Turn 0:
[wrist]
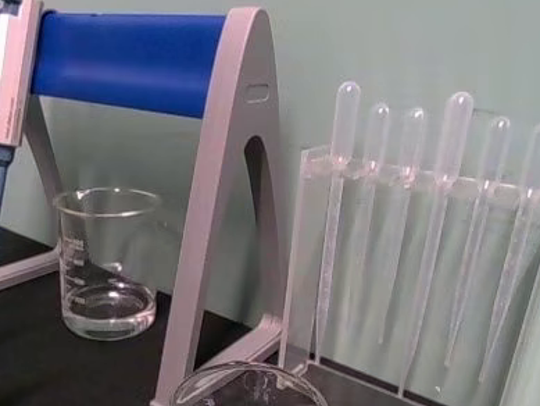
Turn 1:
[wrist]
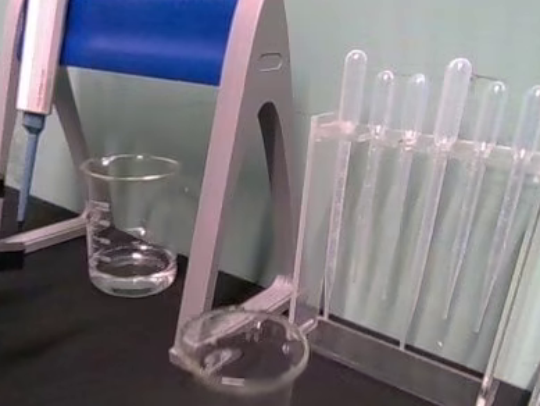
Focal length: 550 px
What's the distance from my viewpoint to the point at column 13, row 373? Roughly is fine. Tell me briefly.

Roughly 38 cm from the viewpoint.

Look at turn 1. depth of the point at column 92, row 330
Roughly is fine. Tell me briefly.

Depth: 44 cm.

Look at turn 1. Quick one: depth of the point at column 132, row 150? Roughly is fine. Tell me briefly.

The camera is 63 cm from the point at column 132, row 150.

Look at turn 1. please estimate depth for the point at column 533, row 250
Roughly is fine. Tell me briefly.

Roughly 40 cm from the viewpoint.

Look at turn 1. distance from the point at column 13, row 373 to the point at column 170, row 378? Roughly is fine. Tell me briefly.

Roughly 12 cm.

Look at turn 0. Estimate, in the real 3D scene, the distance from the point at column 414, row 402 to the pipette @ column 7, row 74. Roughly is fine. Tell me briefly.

approx 41 cm

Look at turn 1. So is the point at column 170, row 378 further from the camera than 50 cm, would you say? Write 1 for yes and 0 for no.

0

